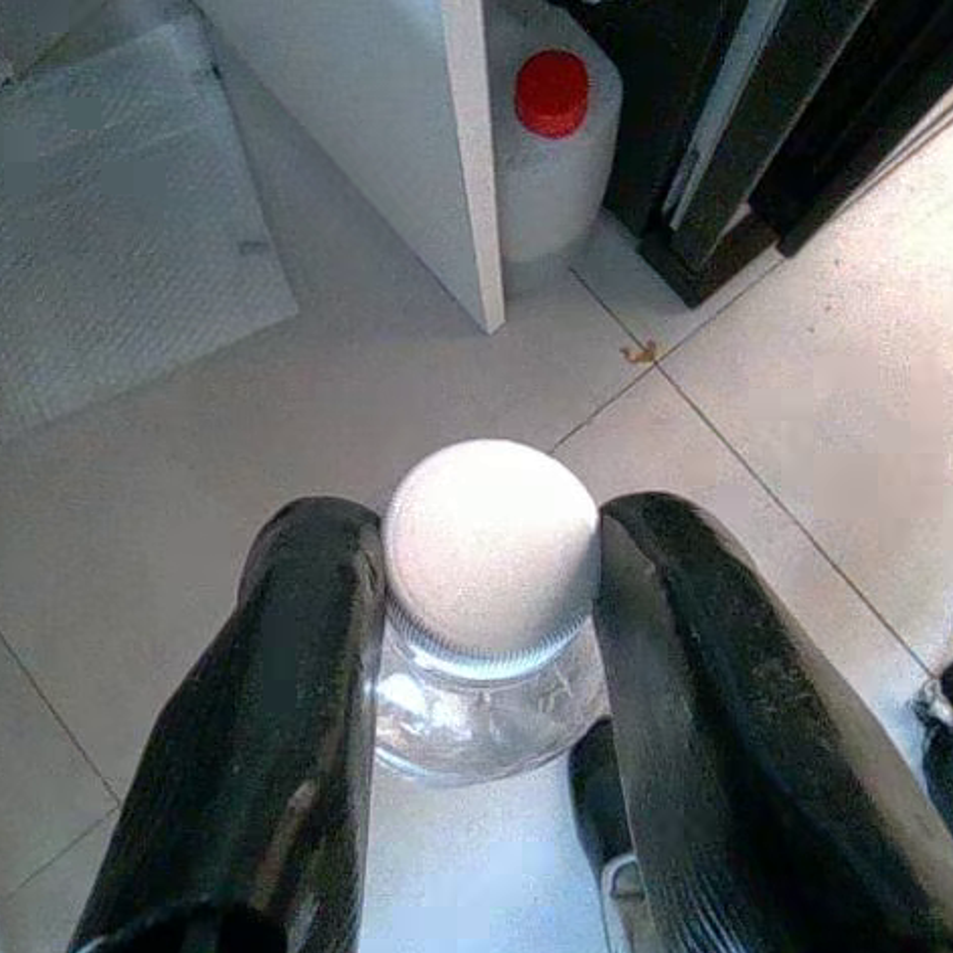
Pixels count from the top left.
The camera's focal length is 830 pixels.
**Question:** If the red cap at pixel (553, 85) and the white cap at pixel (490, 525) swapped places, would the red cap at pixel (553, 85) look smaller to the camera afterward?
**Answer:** No

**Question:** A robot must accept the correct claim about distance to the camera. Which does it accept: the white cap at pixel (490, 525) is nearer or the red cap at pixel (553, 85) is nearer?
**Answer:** The white cap is nearer

